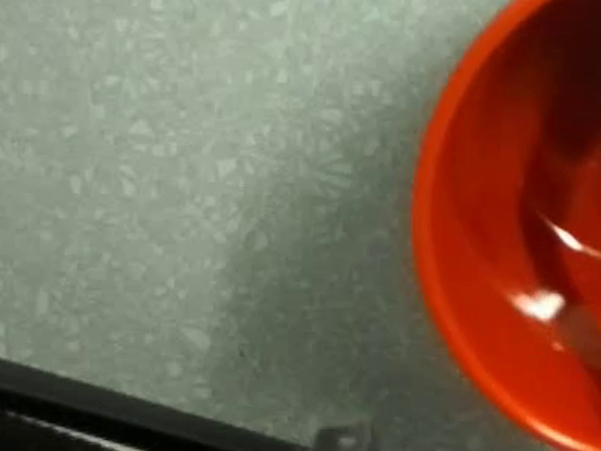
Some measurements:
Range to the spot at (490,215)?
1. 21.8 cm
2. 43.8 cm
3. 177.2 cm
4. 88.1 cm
1
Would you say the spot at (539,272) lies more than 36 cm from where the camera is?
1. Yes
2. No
2
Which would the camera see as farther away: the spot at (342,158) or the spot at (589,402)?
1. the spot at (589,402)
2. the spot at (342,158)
2
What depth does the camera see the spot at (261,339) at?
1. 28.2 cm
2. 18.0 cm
1
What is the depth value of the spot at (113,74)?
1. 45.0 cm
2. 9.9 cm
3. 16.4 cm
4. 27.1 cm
4
